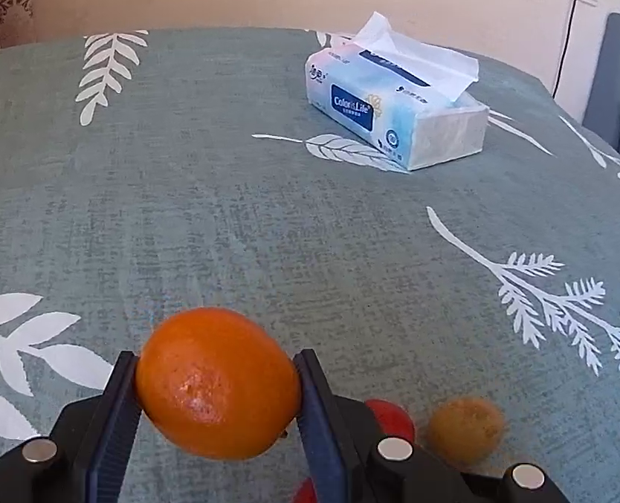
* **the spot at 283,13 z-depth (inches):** 38.5
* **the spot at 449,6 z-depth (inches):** 41.7
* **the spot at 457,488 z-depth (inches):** 3.0
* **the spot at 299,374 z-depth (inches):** 4.5
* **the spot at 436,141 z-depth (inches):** 12.0
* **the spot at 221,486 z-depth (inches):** 5.5
